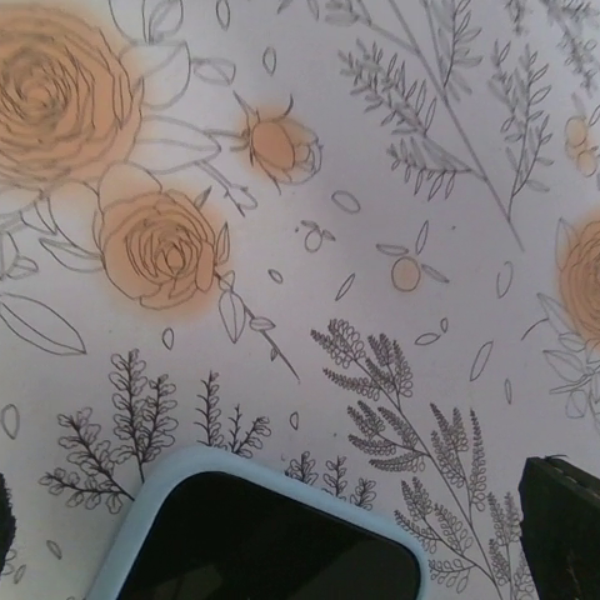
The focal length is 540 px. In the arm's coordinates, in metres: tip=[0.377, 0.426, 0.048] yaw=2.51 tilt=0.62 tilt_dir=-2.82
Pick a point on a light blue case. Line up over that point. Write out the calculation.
Light blue case: at (191, 461)
Where the gripper would land: (218, 456)
Error right in the image ~ -0.006 m
Error up in the image ~ -0.001 m
Image right, in the arm's axes = (cos(yaw), sin(yaw)) = (cos(2.51), sin(2.51)) = (-0.807, 0.590)
Image up, in the arm's axes = (-sin(yaw), cos(yaw)) = (-0.590, -0.807)
Move = error right * image right + error up * image up = -0.006 * (-0.807, 0.590) + (-0.001) * (-0.590, -0.807) = (0.005, -0.003) m
Goal = tip + move = (0.377, 0.426) + (0.005, -0.003) = (0.382, 0.423) m
Length of the move = sqrt(0.005**2 + (-0.003)**2) = 0.006 m
Lined up before moving (within 0.02 m)? 0.006 < 0.02, so yes
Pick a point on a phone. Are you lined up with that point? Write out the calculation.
Phone: at (235, 534)
Where the gripper would land: (218, 456)
Error right in the image ~ 0.004 m
Error up in the image ~ -0.018 m
Image right, in the arm's axes = (cos(yaw), sin(yaw)) = (cos(2.51), sin(2.51)) = (-0.807, 0.590)
Image up, in the arm's axes = (-sin(yaw), cos(yaw)) = (-0.590, -0.807)
Move = error right * image right + error up * image up = 0.004 * (-0.807, 0.590) + (-0.018) * (-0.590, -0.807) = (0.007, 0.017) m
Goal = tip + move = (0.377, 0.426) + (0.007, 0.017) = (0.384, 0.443) m
Length of the move = sqrt(0.007**2 + 0.017**2) = 0.018 m
Lined up (within 0.02 m)? 0.018 < 0.02, so yes
